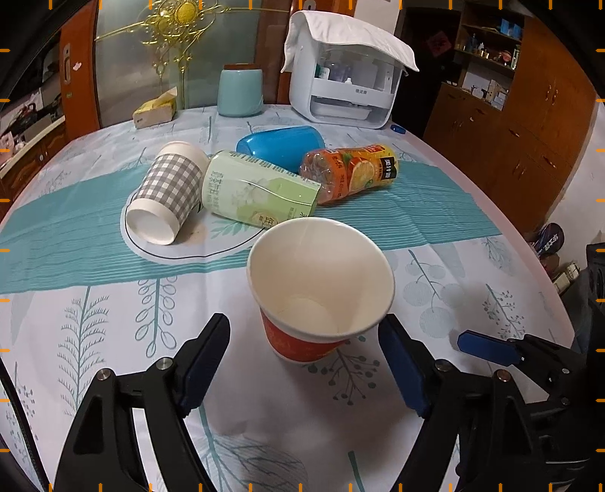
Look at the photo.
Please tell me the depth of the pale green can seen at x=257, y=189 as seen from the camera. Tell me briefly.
18.7 cm, roughly.
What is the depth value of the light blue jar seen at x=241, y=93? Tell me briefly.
42.2 cm, roughly.
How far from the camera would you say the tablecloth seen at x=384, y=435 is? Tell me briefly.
Close to 11.6 cm.
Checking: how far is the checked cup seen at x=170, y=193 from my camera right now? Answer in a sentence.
It's about 17.1 cm away.
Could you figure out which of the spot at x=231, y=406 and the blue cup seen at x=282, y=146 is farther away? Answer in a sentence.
The blue cup seen at x=282, y=146 lies farther out.
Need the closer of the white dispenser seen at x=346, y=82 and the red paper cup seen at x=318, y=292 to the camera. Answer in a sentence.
The red paper cup is the nearer one.
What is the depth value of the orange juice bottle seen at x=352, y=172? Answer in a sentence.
It's roughly 23.7 cm from the lens.
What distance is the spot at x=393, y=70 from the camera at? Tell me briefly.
Depth: 40.8 cm.
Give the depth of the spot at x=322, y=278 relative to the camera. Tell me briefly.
About 14.6 cm from the camera.
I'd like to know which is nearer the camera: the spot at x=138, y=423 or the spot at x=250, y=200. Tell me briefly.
Should be the spot at x=138, y=423.
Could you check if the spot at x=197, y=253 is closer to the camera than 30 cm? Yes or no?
yes
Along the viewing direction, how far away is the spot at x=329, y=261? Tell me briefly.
Somewhere near 13.8 cm.
